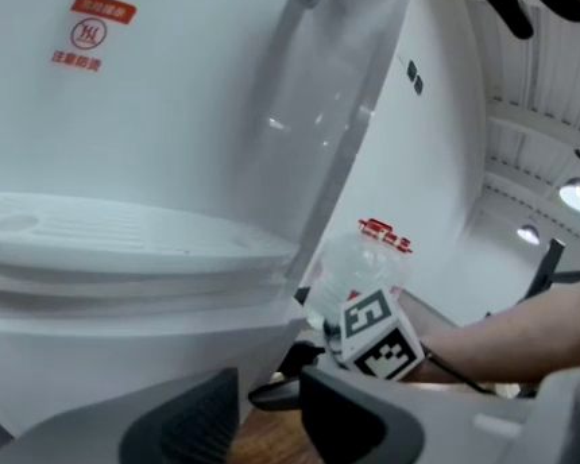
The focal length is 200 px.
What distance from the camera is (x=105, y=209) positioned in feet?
0.252

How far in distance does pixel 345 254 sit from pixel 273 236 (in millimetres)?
728

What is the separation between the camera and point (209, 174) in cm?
12.2

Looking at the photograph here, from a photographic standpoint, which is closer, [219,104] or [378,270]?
[219,104]

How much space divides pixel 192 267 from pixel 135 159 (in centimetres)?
7.1

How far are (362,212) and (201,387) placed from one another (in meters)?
1.058

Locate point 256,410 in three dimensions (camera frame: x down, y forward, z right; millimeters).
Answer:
(423, 363, -64)

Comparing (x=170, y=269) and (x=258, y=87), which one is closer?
(x=170, y=269)

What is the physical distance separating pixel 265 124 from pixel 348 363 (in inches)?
8.06

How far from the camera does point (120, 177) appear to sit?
3.44 inches

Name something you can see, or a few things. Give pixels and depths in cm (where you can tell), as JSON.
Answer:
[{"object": "water dispenser", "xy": [153, 130]}, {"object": "drip tray", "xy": [99, 229], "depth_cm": 6.0}]

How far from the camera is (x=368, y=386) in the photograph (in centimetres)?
6.9

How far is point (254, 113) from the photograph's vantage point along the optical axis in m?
0.126

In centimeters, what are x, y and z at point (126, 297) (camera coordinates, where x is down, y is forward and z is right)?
(3.0, 7.6, -8.0)

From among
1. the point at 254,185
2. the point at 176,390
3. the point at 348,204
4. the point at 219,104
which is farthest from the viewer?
the point at 348,204

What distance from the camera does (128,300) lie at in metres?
0.080

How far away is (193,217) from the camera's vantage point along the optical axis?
117 millimetres

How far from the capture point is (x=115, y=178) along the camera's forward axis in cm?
8.6
